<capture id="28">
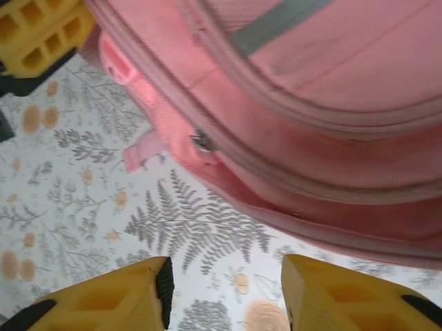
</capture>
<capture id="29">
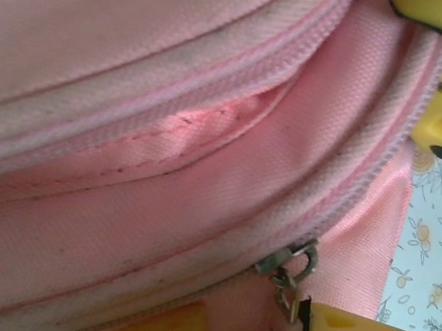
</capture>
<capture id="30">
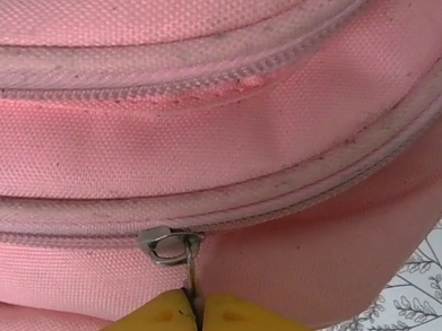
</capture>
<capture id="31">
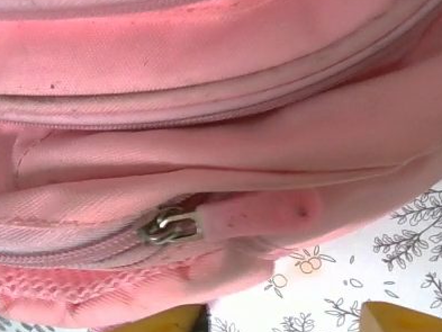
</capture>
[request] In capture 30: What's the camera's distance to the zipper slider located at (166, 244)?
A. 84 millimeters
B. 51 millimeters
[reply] A
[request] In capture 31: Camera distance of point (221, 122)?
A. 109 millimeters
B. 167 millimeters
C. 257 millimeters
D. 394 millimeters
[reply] A
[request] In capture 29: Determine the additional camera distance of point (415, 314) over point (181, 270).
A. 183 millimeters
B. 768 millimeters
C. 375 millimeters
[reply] A
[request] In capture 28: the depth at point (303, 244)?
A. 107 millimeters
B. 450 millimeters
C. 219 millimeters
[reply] C
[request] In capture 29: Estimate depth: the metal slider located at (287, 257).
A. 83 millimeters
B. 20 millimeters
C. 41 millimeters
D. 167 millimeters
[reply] A
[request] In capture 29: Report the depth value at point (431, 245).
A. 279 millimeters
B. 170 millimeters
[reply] A
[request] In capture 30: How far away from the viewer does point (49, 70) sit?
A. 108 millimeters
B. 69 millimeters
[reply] B
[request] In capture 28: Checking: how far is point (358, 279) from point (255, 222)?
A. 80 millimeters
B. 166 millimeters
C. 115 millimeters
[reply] B
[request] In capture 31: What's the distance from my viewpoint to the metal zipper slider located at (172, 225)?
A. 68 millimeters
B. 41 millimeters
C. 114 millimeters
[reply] C
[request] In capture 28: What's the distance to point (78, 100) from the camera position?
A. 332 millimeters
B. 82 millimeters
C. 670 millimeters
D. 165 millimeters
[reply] A
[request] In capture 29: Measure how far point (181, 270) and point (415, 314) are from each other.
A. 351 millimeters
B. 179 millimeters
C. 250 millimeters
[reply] C
